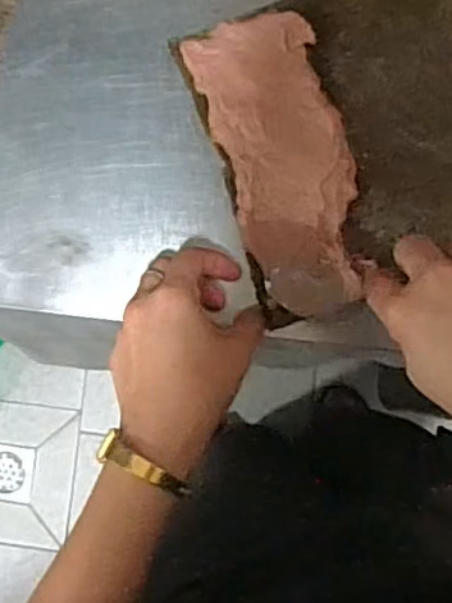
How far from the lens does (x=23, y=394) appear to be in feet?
4.20

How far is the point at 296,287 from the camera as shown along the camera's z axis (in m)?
0.46

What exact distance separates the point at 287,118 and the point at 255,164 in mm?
35

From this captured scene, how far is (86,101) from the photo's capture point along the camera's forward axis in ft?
1.56

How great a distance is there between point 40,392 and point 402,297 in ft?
3.40

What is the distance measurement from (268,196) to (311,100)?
0.216ft

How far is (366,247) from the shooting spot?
1.549ft

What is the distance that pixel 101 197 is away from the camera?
1.557 feet

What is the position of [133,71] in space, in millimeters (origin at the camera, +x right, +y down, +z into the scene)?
(-62, -151, 477)

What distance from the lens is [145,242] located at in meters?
0.47

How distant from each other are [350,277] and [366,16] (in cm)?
16.3

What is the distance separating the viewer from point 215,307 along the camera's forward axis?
0.47 metres

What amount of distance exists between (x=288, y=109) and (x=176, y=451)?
8.96 inches

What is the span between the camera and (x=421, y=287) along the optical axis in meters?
0.35

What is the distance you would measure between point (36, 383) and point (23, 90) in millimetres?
886

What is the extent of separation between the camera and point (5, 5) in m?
0.48

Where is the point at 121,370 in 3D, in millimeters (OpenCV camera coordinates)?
(-61, 39, 412)

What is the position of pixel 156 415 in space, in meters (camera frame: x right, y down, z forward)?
(-0.037, 0.060, 0.381)
